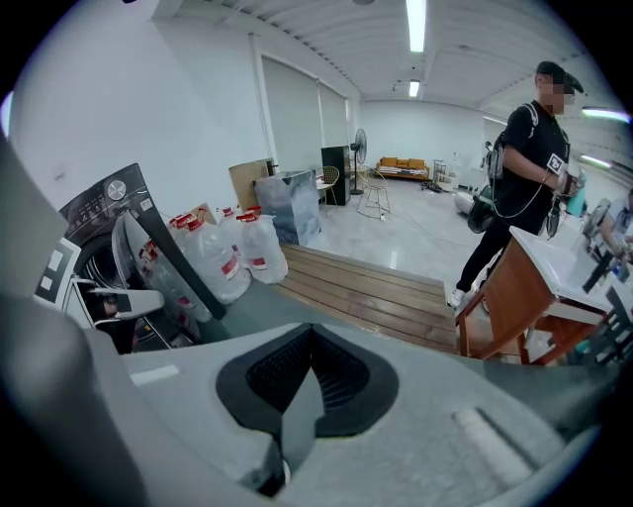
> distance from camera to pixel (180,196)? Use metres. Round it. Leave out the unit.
0.91
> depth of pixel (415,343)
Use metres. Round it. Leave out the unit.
0.59
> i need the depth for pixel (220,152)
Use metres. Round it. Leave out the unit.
1.08
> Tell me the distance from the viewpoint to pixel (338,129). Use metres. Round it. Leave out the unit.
3.19
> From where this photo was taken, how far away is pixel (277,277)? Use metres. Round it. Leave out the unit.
1.02
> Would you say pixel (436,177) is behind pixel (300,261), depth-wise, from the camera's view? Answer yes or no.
Yes
